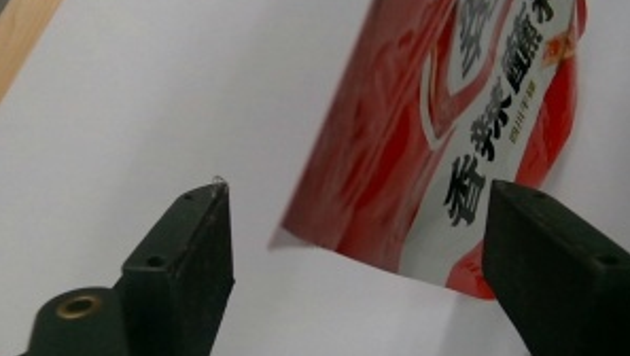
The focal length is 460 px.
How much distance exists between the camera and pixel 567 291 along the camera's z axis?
7.3cm

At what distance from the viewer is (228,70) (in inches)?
12.65

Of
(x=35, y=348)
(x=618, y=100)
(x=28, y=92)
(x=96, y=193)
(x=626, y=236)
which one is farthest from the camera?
(x=28, y=92)

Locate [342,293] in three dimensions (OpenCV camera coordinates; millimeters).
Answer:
(15, 65, 256)

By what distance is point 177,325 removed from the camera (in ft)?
0.238

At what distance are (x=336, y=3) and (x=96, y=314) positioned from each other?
29.1 cm

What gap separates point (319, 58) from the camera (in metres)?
0.307

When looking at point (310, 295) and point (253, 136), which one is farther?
point (253, 136)

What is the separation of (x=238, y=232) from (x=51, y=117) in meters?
0.183

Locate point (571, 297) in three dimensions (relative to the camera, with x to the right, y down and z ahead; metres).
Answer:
(0.040, 0.019, 0.072)

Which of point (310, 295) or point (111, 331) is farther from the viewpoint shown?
point (310, 295)

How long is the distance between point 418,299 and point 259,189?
0.115m

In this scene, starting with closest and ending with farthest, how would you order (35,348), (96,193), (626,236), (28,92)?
(35,348) < (626,236) < (96,193) < (28,92)

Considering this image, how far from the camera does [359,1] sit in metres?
0.313

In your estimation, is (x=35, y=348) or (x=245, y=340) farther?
(x=245, y=340)

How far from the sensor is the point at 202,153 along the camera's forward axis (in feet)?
1.004

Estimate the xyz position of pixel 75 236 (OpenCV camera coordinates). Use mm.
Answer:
(-163, 40, 310)

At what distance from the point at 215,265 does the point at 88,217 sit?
0.847 ft

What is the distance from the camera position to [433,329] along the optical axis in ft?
0.787

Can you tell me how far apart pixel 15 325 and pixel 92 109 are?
0.158 metres

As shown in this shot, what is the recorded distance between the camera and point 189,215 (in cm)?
9.0

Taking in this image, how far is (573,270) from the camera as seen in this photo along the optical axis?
2.81 inches

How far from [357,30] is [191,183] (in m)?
0.148
